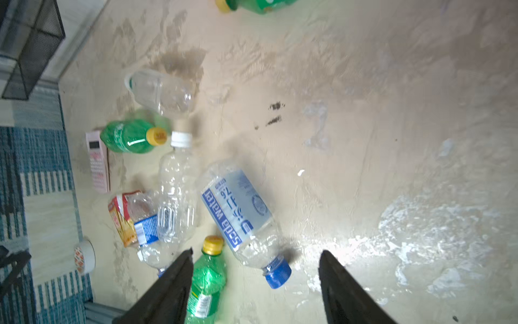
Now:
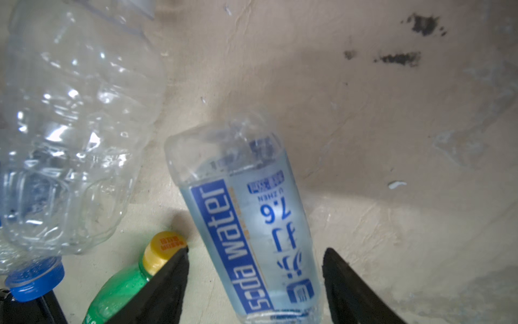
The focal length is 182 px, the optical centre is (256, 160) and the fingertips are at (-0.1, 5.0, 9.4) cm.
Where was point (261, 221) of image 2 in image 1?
[222, 198]
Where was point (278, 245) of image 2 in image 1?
[230, 206]
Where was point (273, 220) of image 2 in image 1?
[225, 196]
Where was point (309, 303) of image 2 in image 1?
[251, 232]
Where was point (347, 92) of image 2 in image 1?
[262, 141]
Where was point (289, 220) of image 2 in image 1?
[231, 195]
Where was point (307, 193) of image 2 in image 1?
[264, 192]
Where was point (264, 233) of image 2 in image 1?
[224, 202]
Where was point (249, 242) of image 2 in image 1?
[222, 209]
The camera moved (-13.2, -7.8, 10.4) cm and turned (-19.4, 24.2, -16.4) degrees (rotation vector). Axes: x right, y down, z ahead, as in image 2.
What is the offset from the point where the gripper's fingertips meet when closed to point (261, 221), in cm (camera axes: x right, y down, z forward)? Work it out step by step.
Same point in image 1: (222, 198)
Lens distortion: small
Without the rotation = (222, 198) rotated by (19.4, -24.2, 16.4) degrees = (128, 111)
Parallax in x = 128 − 261 = -133 px
Pixels from centre = 128 − 256 = -128 px
Depth = (focal length × move right − pixels from centre × move ahead) / parallax = (182 × (-13.2) − (-128) × 10.4) / (-133) = (-2402.4 − (-1331.2)) / (-133) = -1071.2 / (-133) = 8.1 cm
Right of the camera ≈ 0.2 cm
Down from the camera ≈ 2.5 cm
From the fingertips = (right, down, depth) − fingertips = (0.2, 2.5, 8.1) − (-0.1, 5.0, 9.4) = (0.3, -2.5, -1.3) cm
Between the fingers? no
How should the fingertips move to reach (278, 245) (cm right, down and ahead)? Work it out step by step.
Same point in image 1: (230, 206)
Lens distortion: small
Without the rotation = (230, 206) rotated by (19.4, -24.2, 16.4) degrees = (138, 123)
Parallax in x = 138 − 278 = -140 px
Pixels from centre = 138 − 256 = -118 px
Depth = (focal length × move right − pixels from centre × move ahead) / parallax = (182 × (-13.2) − (-118) × 10.4) / (-140) = (-2402.4 − (-1227.2)) / (-140) = -1175.2 / (-140) = 8.4 cm
Right of the camera ≈ 1.0 cm
Down from the camera ≈ 3.6 cm
From the fingertips = (right, down, depth) − fingertips = (1.0, 3.6, 8.4) − (-0.1, 5.0, 9.4) = (1.1, -1.4, -1.0) cm
Between the fingers? maybe
